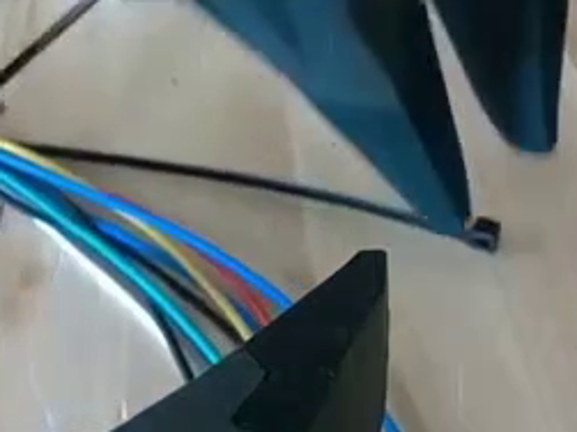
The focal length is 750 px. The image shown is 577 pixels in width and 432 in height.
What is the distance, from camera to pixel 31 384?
0.615 feet

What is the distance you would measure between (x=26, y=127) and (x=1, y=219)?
0.111ft

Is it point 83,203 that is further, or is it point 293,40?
point 83,203

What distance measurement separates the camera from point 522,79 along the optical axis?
15.7cm

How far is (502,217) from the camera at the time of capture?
0.188m

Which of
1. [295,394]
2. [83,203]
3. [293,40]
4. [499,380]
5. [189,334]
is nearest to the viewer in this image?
[295,394]

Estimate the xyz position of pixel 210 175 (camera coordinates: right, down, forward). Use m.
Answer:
(-0.021, -0.011, 0.213)

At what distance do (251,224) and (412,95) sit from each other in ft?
0.267

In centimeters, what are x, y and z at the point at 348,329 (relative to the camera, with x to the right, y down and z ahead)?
(0.6, 1.2, 7.9)

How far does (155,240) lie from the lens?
0.204 metres

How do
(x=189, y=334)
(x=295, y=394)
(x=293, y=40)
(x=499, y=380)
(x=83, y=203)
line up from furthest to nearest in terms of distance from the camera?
(x=83, y=203), (x=189, y=334), (x=499, y=380), (x=293, y=40), (x=295, y=394)

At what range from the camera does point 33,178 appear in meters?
0.220

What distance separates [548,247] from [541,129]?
0.114 feet

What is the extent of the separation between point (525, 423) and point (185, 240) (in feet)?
0.318

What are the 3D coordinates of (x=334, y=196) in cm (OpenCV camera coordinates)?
(1.3, -0.5, 20.0)

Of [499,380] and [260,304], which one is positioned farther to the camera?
[260,304]

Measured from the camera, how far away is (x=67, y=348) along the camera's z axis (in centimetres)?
19.1

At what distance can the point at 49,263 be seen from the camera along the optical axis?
20.7 cm

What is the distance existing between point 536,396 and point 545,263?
1.34 inches

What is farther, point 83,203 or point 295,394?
point 83,203

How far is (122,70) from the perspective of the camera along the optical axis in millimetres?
246

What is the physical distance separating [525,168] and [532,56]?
0.049 meters

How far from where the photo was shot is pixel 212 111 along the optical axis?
22.8cm
